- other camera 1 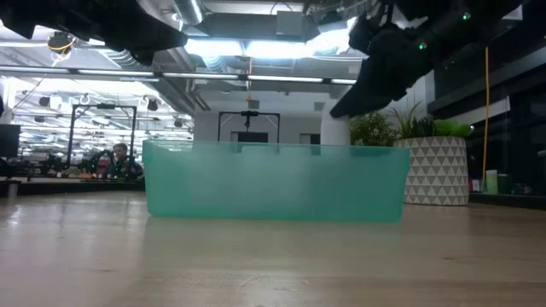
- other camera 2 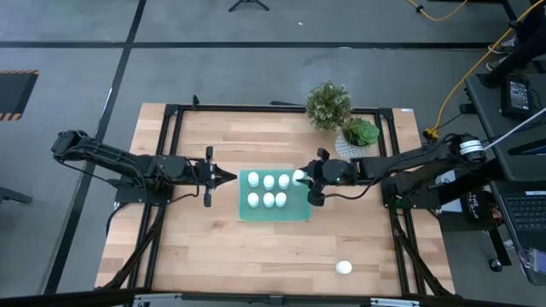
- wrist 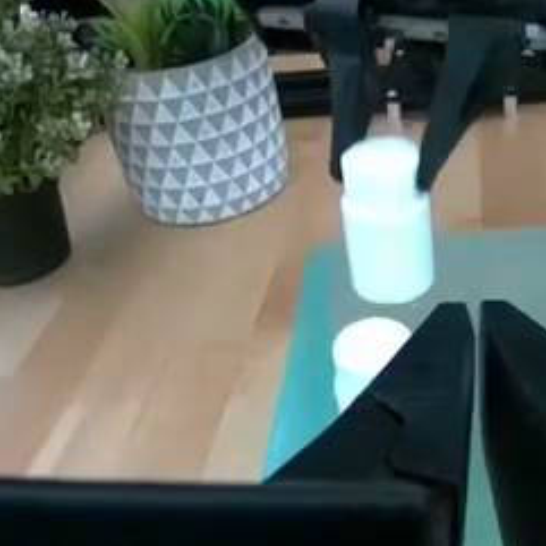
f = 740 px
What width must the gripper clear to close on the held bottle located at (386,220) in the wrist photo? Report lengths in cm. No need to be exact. 4 cm.
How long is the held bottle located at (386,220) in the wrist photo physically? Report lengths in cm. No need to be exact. 8 cm.
